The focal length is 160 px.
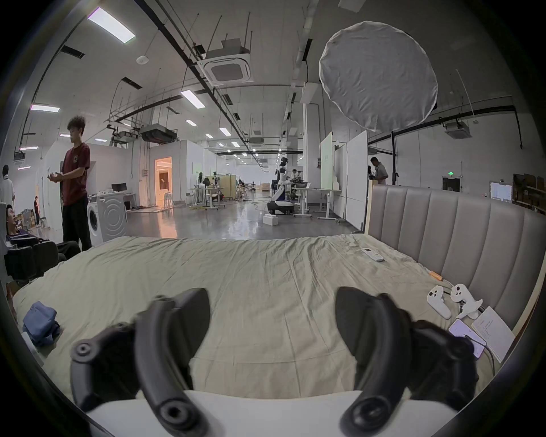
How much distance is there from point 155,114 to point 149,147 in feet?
5.533

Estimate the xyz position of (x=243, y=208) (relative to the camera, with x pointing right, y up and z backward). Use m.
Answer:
(-1.036, 0.357, -5.496)

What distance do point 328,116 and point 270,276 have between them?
6802 mm

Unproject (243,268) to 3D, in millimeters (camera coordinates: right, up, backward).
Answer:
(-122, -205, -641)

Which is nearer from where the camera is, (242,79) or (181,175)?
(242,79)

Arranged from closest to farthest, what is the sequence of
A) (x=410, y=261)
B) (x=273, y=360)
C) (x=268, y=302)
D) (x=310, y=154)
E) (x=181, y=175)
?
(x=273, y=360), (x=268, y=302), (x=410, y=261), (x=310, y=154), (x=181, y=175)

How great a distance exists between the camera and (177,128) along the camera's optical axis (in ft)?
19.538

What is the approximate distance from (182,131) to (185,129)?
0.184 meters

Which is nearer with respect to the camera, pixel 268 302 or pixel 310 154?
pixel 268 302

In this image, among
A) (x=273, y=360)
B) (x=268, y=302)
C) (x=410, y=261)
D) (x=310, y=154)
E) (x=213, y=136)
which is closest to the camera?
(x=273, y=360)

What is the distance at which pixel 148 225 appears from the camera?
332.7 cm

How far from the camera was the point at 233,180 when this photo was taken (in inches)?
282.15

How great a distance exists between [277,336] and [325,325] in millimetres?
123

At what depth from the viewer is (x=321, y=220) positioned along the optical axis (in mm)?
3657

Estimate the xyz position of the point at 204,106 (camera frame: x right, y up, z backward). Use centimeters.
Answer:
(-216.3, 350.7, -397.4)

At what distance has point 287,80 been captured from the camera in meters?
4.635

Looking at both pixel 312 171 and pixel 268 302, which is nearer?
pixel 268 302

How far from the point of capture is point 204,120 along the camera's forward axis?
6299 millimetres

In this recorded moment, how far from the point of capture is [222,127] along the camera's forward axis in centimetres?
661.1

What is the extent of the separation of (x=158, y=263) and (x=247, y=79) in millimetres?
3890

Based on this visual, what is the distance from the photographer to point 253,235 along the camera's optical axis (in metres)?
2.649

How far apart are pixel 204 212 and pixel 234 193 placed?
8.490ft

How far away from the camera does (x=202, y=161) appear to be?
7236 mm
